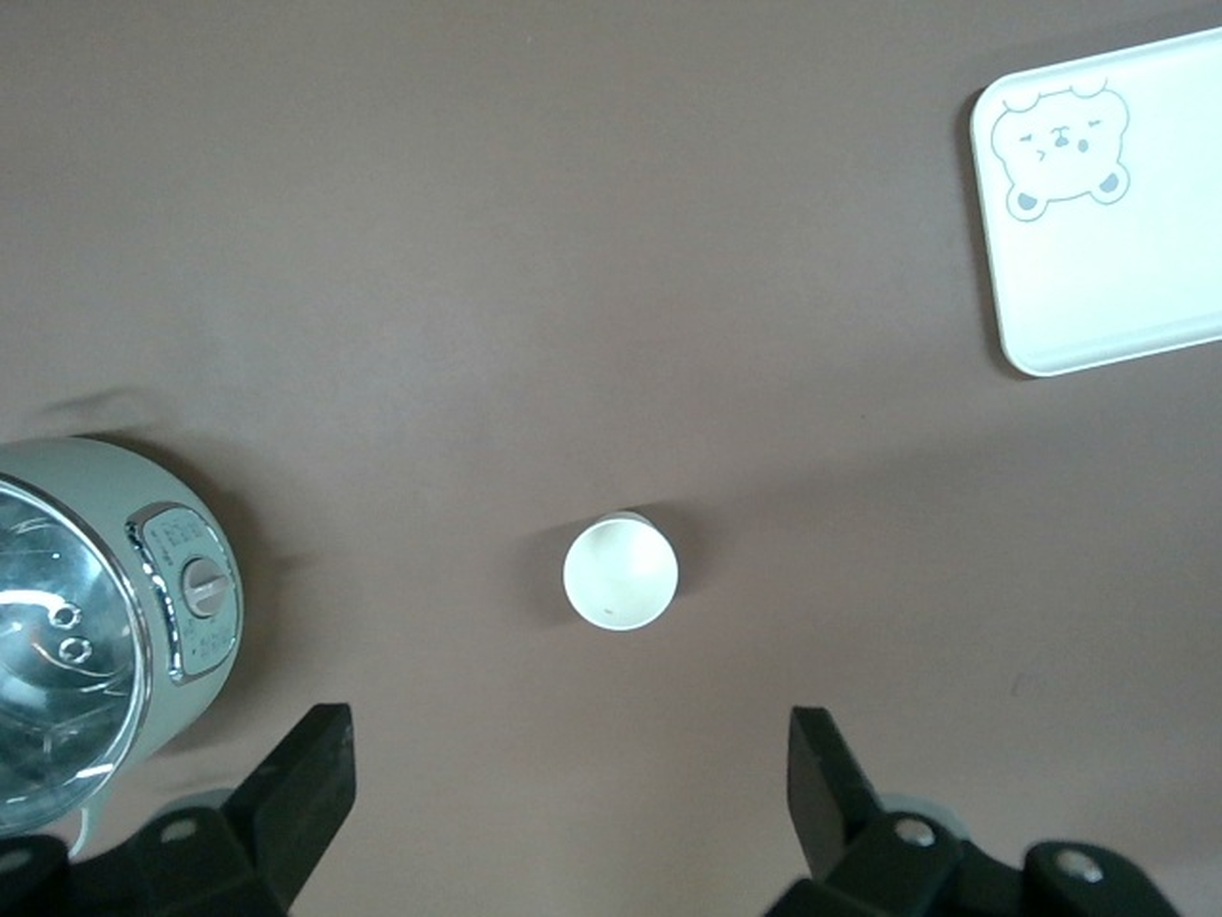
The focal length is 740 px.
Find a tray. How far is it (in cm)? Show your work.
Location: (1096, 148)
Opposite edges: (1092, 58), (1135, 355)
Apparent size = √((1135 - 1092)² + (355 - 58)²) = 300 px
True size ≈ 22.0 cm
Distance from the camera = focal length × true size / apparent size = 740 × 22.0 / 300 = 54.3 cm
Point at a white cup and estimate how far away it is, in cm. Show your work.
Location: (621, 564)
Opposite edges: (580, 613), (660, 534)
Apparent size = √((660 - 580)² + (613 - 534)²) = 112 px
True size ≈ 7.9 cm
Distance from the camera = focal length × true size / apparent size = 740 × 7.9 / 112 = 52.2 cm
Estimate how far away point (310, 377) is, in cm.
56.2
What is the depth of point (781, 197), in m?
0.549
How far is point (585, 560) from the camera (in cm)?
51.0
